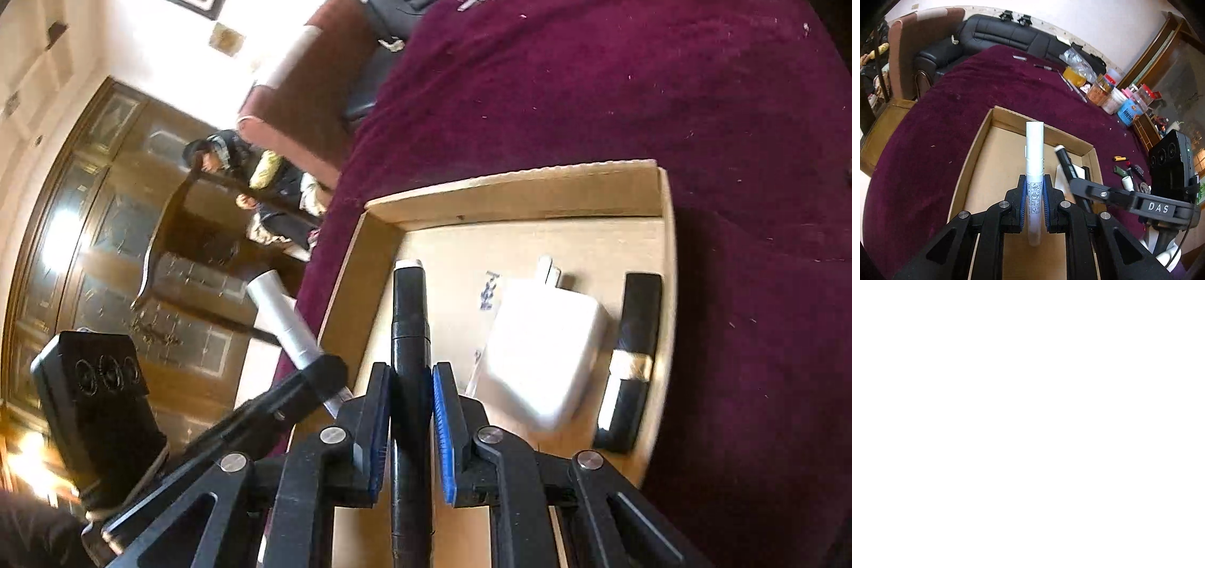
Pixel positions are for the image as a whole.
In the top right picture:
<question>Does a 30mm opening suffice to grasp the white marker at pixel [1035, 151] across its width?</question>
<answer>yes</answer>
